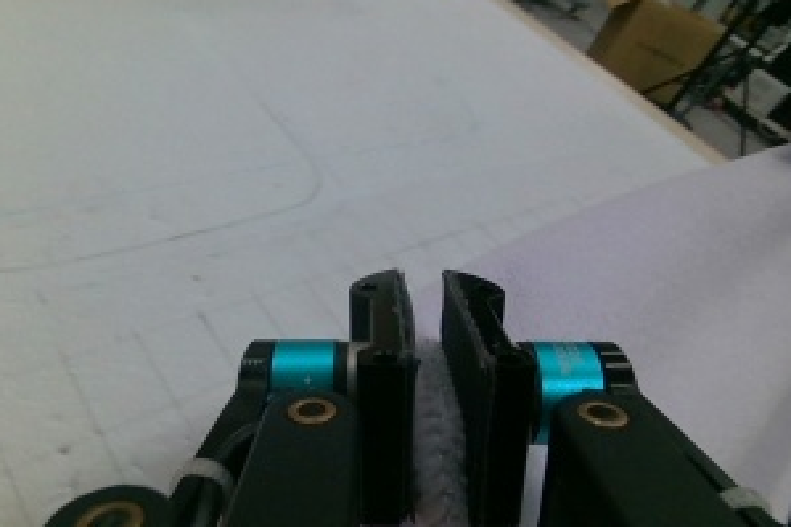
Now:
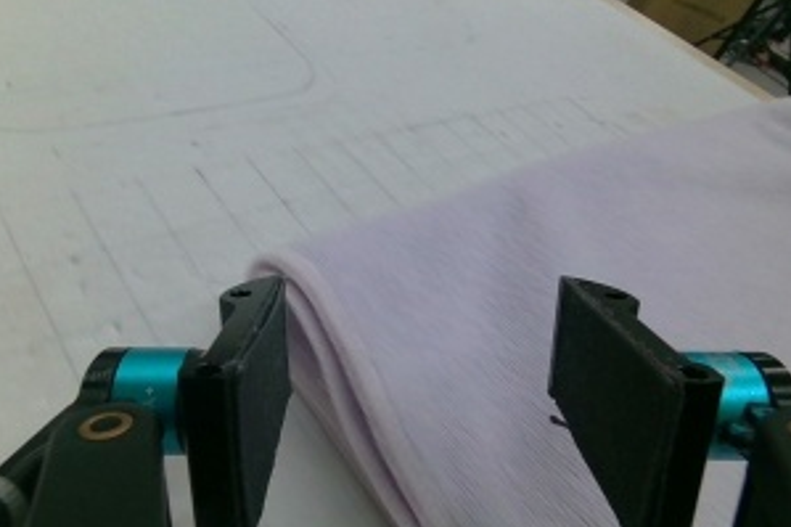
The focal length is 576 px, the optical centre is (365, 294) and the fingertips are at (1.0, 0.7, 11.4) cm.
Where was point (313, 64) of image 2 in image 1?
[318, 166]
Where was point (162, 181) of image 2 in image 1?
[162, 331]
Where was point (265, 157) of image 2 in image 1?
[273, 292]
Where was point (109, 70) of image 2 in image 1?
[101, 182]
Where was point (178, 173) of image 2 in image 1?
[179, 319]
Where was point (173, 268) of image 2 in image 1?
[177, 453]
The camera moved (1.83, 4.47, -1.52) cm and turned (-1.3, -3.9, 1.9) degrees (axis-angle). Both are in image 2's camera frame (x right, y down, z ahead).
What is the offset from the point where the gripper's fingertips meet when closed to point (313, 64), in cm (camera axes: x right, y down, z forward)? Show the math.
In image 1: (318, 166)
Lens distortion: small
Corrected for the turn = (318, 166) rotated by (1.3, 3.9, -1.9) degrees = (353, 154)
Disparity in y = 154 - 64 = 90 px
Pixels from centre = 154 - 294 = -140 px
Depth = (focal length * move down - pixels from centre * move ahead) / disparity = (576 * 4.47 - (-140) * (-1.52)) / 90 = (2574.72 - 212.8) / 90 = 2361.92 / 90 = 26.2 cm
Right of the camera = (x - centre x) * depth / focal length = (313 - 365) * 26.2 / 576 = -2.4 cm
Down from the camera = (y - centre y) * depth / focal length = (64 - 294) * 26.2 / 576 = -10.5 cm
From the fingertips = (right, down, depth) - fingertips = (-2.4, -10.5, 26.2) - (1.0, 0.7, 11.4) = (-3.4, -11.2, 14.8) cm
Is that point where the fingertips would close? no
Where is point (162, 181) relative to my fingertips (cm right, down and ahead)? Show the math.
In image 1: (162, 331)
Lens distortion: small
Corrected for the turn = (162, 331) rotated by (1.3, 3.9, -1.9) degrees = (206, 323)
Disparity in y = 323 - 181 = 142 px
Pixels from centre = 323 - 294 = 29 px
Depth = (focal length * move down - pixels from centre * move ahead) / disparity = (576 * 4.47 - 29 * (-1.52)) / 142 = (2574.72 - (-44.08)) / 142 = 2618.8 / 142 = 18.4 cm
Right of the camera = (x - centre x) * depth / focal length = (162 - 365) * 18.4 / 576 = -6.5 cm
Down from the camera = (y - centre y) * depth / focal length = (181 - 294) * 18.4 / 576 = -3.6 cm
From the fingertips = (right, down, depth) - fingertips = (-6.5, -3.6, 18.4) - (1.0, 0.7, 11.4) = (-7.5, -4.3, 7.0) cm
Is that point where the fingertips would close? no
